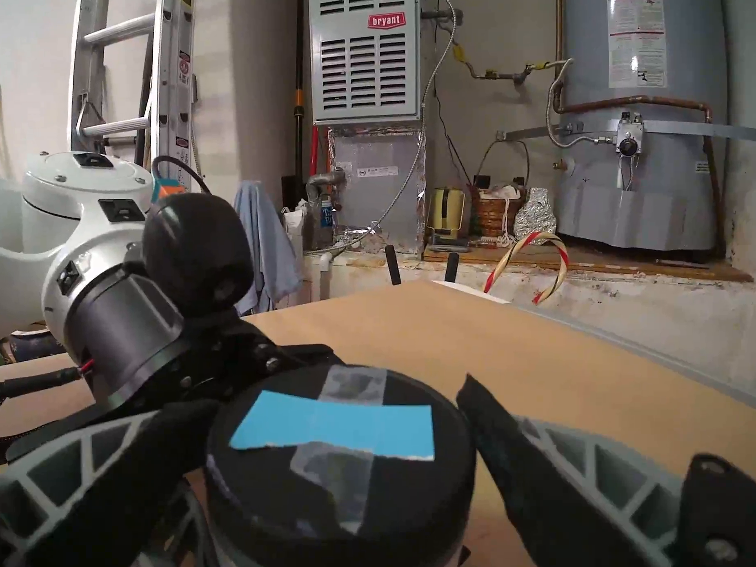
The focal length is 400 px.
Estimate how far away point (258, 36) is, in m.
1.420
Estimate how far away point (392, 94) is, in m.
1.220
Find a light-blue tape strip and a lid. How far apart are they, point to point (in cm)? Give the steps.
Light-blue tape strip: pixel (332, 428), depth ≈ 9.8 cm
Lid: pixel (339, 505), depth ≈ 7.9 cm
Difference across the image ≈ 1.0 cm
Depth difference = 9.8 - 7.9 = 1.9 cm
Distance = √(difference across the image² + depth difference²) = √(1.0² + 1.9²) = 2.1 cm
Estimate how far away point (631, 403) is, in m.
0.234
